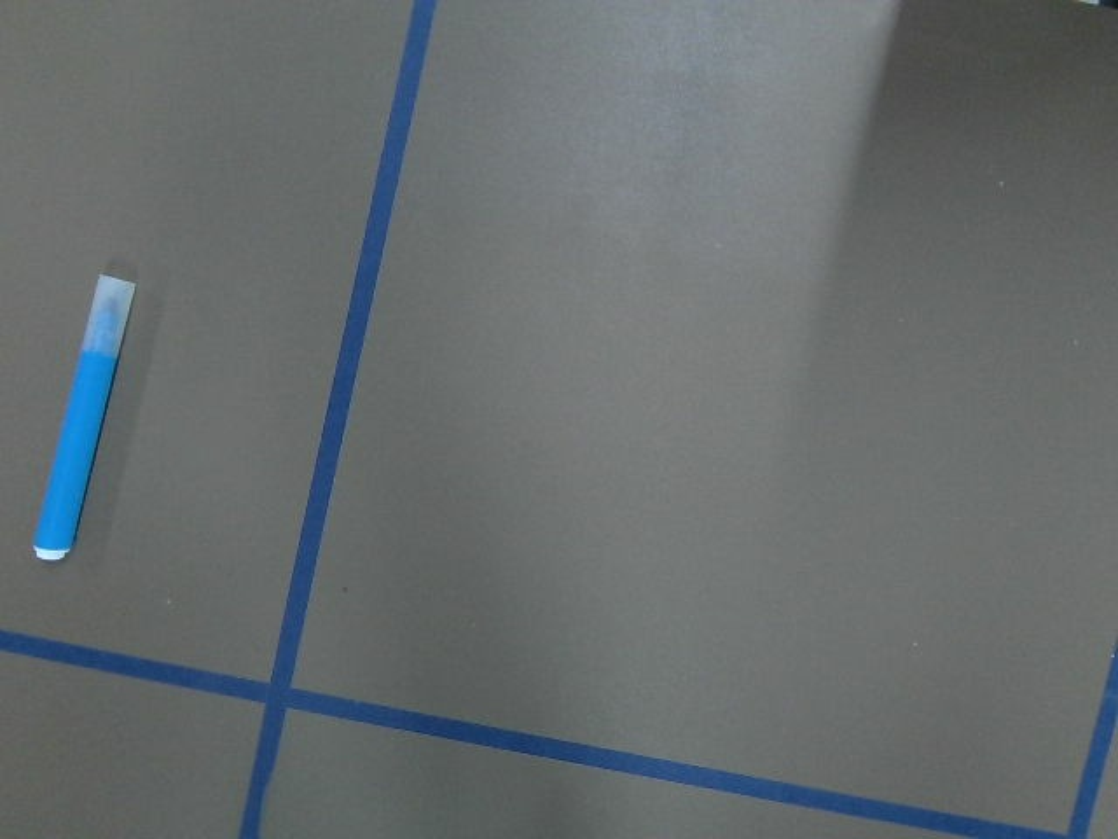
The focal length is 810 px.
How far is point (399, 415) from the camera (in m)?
0.381
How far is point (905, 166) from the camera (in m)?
0.381
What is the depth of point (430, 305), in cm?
37.9
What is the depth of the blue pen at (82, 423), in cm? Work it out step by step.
True span ≈ 13.2 cm
Edge pixels: (49, 560), (118, 280)
Apparent span = √((118 − 49)² + (560 − 280)²) = 288 px
Distance from the camera = focal length × true span / apparent span = 810 × 13.2 / 288 = 37.1 cm
